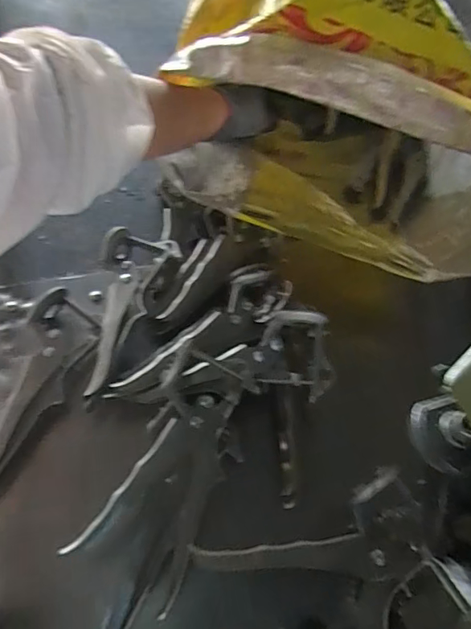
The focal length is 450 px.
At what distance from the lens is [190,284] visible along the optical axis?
16.51 inches

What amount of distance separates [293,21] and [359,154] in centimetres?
25.2

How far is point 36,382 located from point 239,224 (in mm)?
226

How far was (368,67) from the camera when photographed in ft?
1.075

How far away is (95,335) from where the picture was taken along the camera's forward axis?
0.405 m

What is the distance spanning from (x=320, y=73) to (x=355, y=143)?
25.6cm

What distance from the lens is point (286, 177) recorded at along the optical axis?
434 mm

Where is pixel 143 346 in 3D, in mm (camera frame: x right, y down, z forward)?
(-78, 27, 395)

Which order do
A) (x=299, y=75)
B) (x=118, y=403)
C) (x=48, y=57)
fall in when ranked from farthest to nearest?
(x=118, y=403)
(x=299, y=75)
(x=48, y=57)

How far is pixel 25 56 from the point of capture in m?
0.257

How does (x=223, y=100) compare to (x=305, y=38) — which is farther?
(x=223, y=100)

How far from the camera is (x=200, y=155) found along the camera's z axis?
18.86 inches

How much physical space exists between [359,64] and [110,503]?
35.5 cm

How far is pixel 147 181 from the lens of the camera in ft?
1.752

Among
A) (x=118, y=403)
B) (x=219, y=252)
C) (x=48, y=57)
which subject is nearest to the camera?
(x=48, y=57)

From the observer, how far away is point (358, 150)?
0.559 m

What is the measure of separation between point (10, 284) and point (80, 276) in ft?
0.209

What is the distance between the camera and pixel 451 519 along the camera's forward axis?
0.210 m

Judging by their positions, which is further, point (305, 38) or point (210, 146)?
point (210, 146)

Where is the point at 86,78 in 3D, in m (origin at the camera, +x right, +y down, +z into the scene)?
(-0.091, -0.145, 0.282)

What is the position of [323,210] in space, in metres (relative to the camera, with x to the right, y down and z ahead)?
(0.083, -0.097, 0.419)

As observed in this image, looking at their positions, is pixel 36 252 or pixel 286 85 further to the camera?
pixel 36 252

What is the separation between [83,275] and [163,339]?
0.393ft
